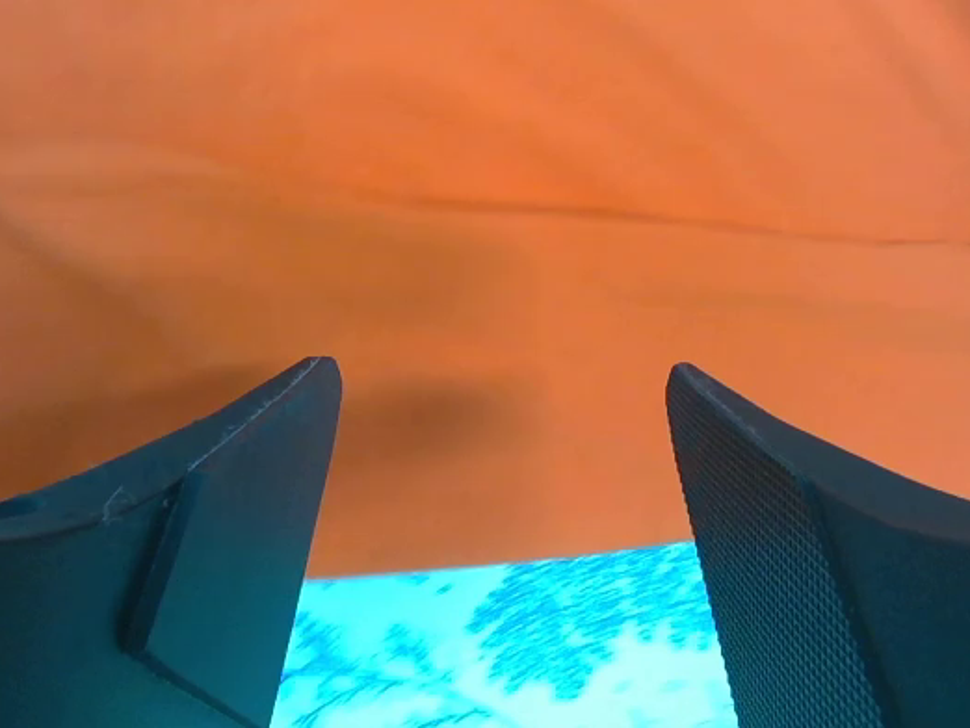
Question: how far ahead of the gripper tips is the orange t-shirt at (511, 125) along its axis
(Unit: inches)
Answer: About 3.8 inches.

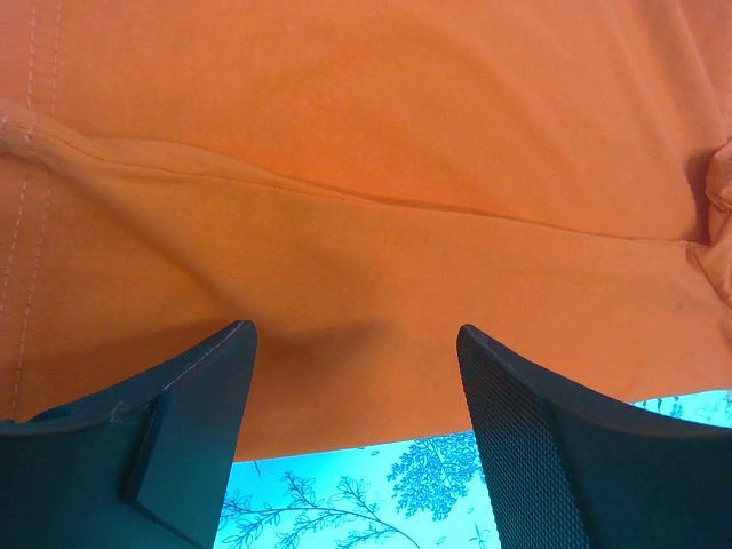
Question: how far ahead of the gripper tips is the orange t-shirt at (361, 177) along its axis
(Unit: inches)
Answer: About 2.8 inches.

